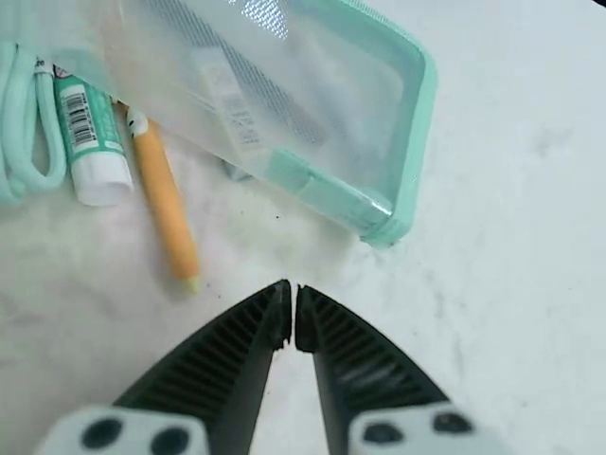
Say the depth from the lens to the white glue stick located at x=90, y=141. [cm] 15.2
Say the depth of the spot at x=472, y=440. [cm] 7.2
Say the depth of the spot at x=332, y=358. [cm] 9.8
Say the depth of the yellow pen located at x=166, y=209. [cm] 16.3
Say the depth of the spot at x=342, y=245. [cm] 19.2
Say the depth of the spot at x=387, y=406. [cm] 8.2
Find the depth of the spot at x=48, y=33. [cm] 15.2
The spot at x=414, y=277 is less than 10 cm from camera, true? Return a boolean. False
